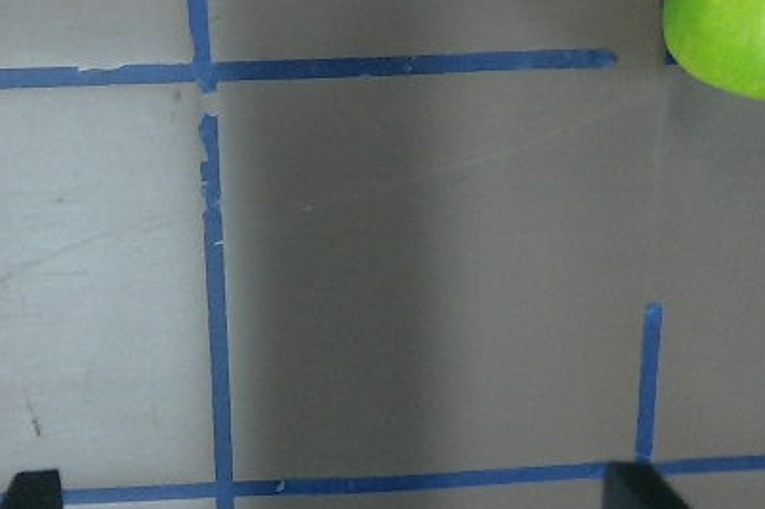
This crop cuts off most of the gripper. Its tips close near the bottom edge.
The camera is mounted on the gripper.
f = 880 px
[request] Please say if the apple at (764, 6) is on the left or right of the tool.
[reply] right
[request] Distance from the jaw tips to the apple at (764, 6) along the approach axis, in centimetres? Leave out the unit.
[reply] 23
